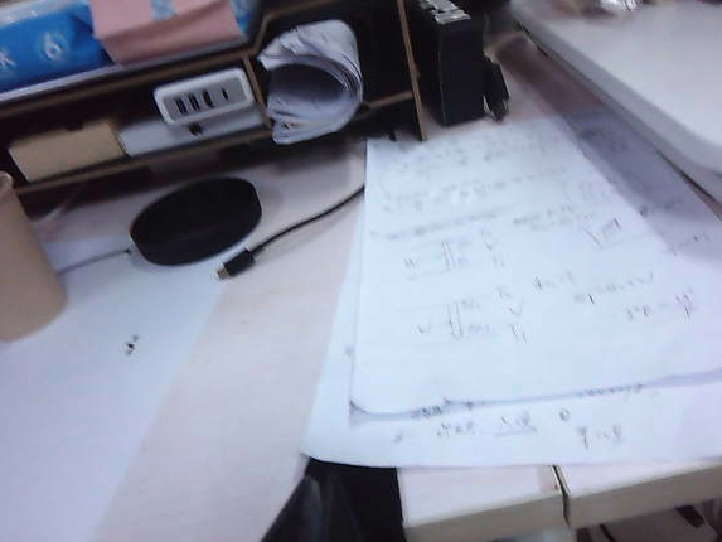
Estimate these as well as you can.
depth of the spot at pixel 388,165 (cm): 48
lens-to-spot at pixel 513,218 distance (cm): 37
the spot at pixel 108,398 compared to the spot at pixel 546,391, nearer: spot at pixel 546,391
